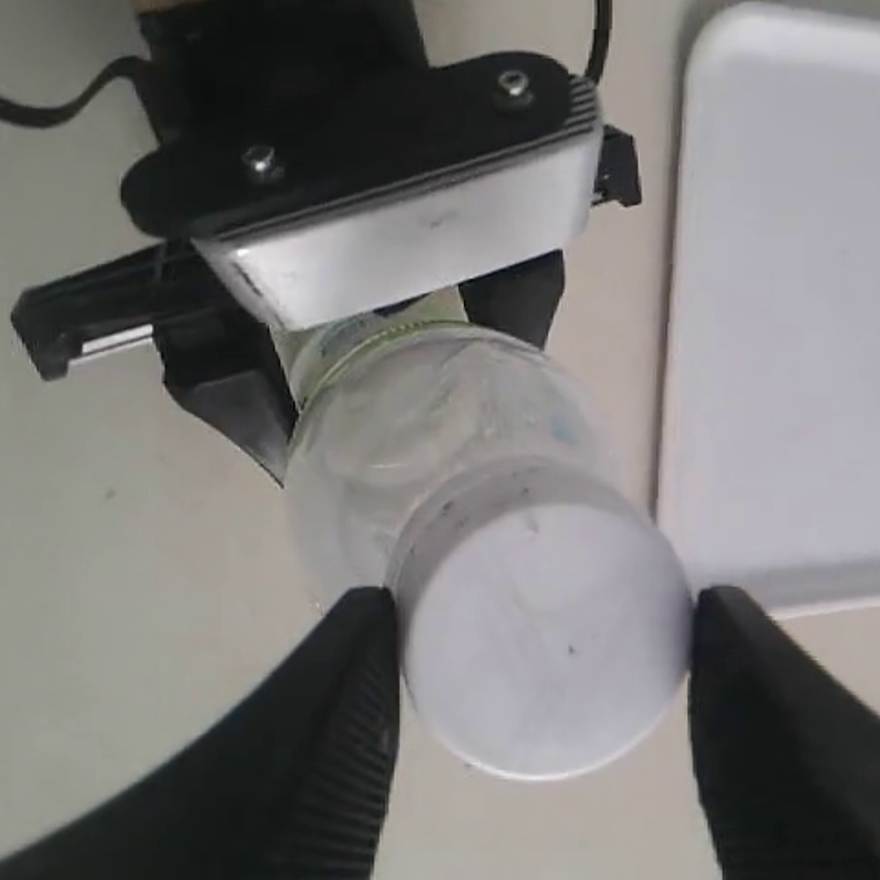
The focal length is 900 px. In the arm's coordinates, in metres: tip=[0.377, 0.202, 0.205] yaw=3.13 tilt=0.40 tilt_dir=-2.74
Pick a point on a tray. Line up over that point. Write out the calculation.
Tray: at (849, 275)
Going straight down, the gripper lands at: (305, 376)
Offset right in the image ≈ 0.247 m
Offset up in the image ≈ 0.035 m
Image right, in the arm's axes = (cos(yaw), sin(yaw)) = (cos(3.13), sin(3.13)) = (-1.000, 0.012)
Image up, in the arm's axes = (-sin(yaw), cos(yaw)) = (-0.012, -1.000)
Move = offset right * image right + offset up * image up = 0.247 * (-1.000, 0.012) + 0.035 * (-0.012, -1.000) = (-0.247, -0.032) m
Goal = tip + move = (0.377, 0.202) + (-0.247, -0.032) = (0.130, 0.170) m
Distance to move = sqrt((-0.247)^2 + (-0.032)^2) = 0.249 m
Lined up already (within 0.02 m)? 0.249 >= 0.02, so no
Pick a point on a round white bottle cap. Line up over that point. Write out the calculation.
Round white bottle cap: at (543, 642)
Going straight down, the gripper lands at: (305, 376)
Offset right in the image ≈ -0.008 m, ignoring height (the point only appears right of the landing spot because of the viewpoint)
Offset up in the image ≈ 0.012 m, ignoring height (the point only appears below the landing spot because of the viewpoint)
Image right, in the arm's axes = (cos(yaw), sin(yaw)) = (cos(3.13), sin(3.13)) = (-1.000, 0.012)
Image up, in the arm's axes = (-sin(yaw), cos(yaw)) = (-0.012, -1.000)
Move = offset right * image right + offset up * image up = -0.008 * (-1.000, 0.012) + 0.012 * (-0.012, -1.000) = (0.008, -0.012) m
Goal = tip + move = (0.377, 0.202) + (0.008, -0.012) = (0.385, 0.190) m
Distance to move = sqrt(0.008^2 + (-0.012)^2) = 0.014 m
Lined up already (within 0.02 m)? 0.014 < 0.02, so yes
